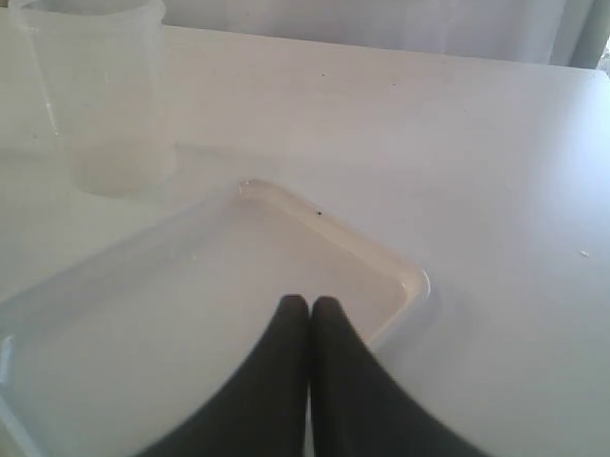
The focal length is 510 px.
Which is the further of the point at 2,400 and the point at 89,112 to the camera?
the point at 89,112

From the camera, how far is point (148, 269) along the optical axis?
321 mm

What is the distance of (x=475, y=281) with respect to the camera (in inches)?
12.93

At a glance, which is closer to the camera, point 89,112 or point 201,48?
point 89,112

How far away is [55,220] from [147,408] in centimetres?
17.1

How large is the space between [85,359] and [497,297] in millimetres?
238

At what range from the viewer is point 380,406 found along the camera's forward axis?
0.247 ft

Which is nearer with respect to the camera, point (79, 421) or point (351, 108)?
point (79, 421)

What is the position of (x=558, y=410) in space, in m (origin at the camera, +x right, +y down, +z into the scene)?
(0.125, 0.090, 0.258)

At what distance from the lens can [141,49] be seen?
32.1 cm

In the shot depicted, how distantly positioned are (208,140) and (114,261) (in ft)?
0.555

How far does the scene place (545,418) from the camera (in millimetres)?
255

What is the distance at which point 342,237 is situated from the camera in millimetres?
349

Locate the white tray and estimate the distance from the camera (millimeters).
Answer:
(409,275), 322 millimeters

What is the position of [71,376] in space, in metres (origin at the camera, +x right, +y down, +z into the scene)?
(-0.117, 0.074, 0.260)

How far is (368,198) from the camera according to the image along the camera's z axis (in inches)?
15.60

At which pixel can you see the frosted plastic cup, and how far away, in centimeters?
[103,89], 32.3 centimeters

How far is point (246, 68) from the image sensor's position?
605mm

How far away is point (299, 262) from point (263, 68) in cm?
35.2
